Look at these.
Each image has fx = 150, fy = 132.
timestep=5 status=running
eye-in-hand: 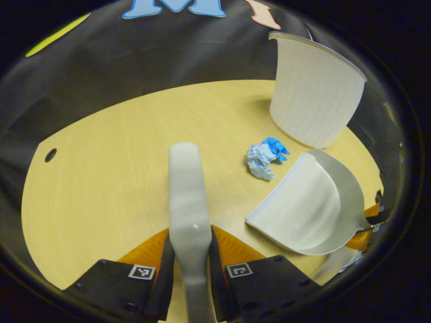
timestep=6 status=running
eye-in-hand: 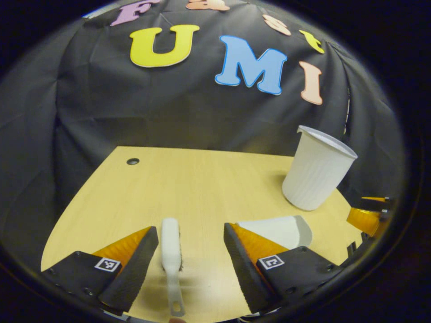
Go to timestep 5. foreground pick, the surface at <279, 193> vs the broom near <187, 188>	the broom near <187, 188>
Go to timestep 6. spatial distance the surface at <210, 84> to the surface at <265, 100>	23 centimetres
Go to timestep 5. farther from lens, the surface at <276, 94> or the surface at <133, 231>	the surface at <276, 94>
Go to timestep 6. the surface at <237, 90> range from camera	47 centimetres
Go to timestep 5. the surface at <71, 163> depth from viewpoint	21 centimetres
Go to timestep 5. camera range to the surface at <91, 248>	12 centimetres
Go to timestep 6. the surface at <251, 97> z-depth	50 centimetres
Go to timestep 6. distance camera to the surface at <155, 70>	37 centimetres
